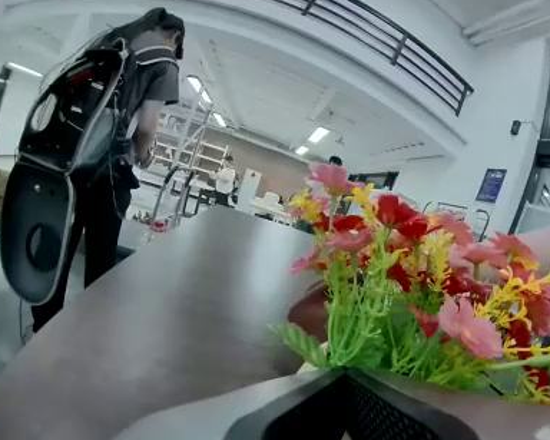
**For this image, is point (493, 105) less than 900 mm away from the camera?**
No

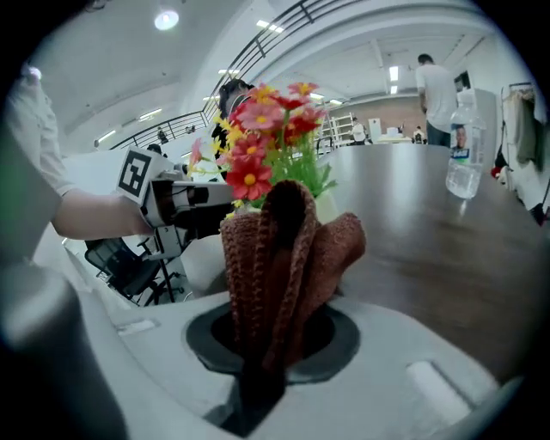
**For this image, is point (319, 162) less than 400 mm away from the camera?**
No

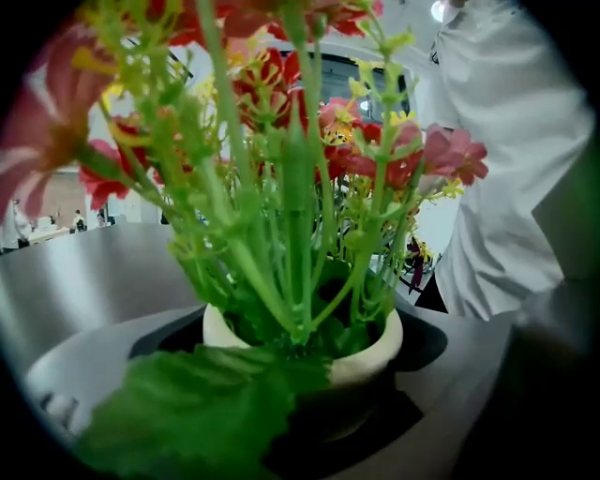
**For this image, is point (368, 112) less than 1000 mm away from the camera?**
No

